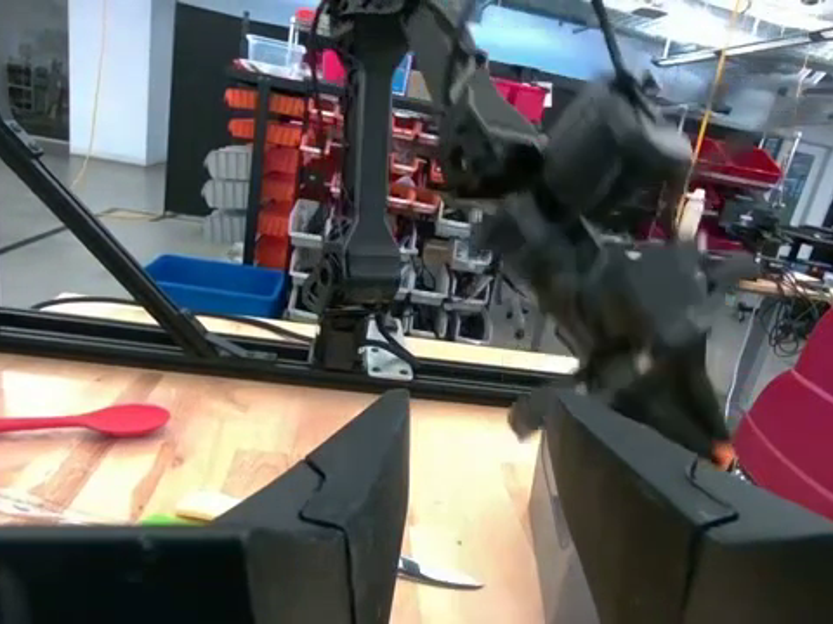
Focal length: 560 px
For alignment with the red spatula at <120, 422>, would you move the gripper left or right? left
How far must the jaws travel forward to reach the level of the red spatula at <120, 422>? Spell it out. three hundred millimetres
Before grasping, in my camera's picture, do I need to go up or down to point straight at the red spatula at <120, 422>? down
